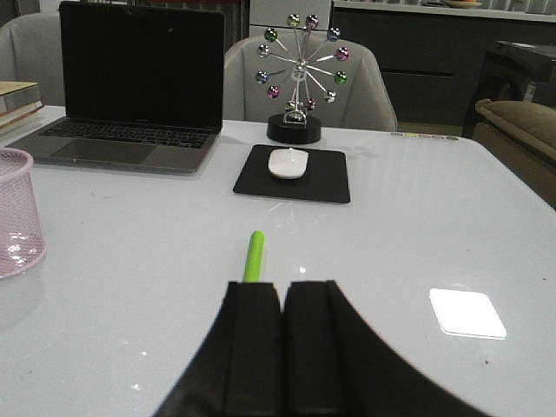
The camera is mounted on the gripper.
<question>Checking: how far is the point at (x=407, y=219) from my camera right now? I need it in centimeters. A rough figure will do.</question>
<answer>Depth: 55 cm.</answer>
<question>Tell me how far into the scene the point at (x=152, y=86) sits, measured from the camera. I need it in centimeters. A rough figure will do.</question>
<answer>80 cm from the camera.</answer>
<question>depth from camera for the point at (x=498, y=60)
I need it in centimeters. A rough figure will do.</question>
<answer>It's about 200 cm away.</answer>
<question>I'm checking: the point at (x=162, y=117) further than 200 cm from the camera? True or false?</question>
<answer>false</answer>
